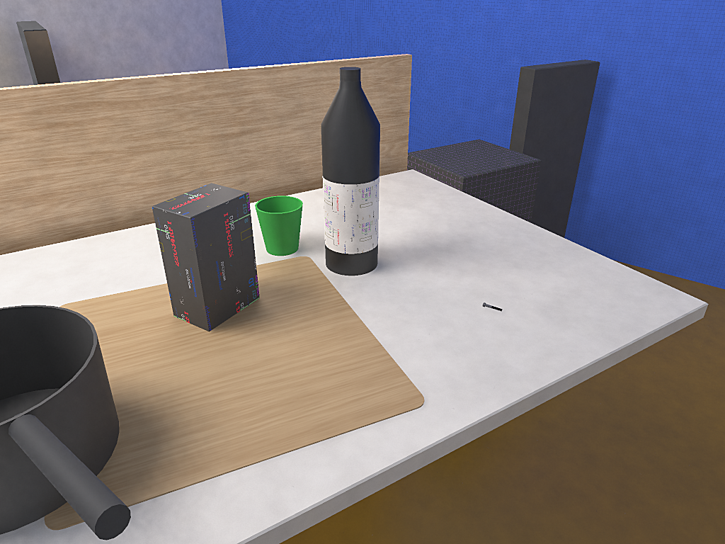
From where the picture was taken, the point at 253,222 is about 41.6 in away.
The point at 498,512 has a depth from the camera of 59.4 in.
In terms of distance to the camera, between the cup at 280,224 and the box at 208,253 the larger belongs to the cup.
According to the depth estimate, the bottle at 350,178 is 31.3 in from the camera.
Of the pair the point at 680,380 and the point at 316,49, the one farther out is the point at 316,49.
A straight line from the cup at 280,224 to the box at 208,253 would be 8.6 in long.
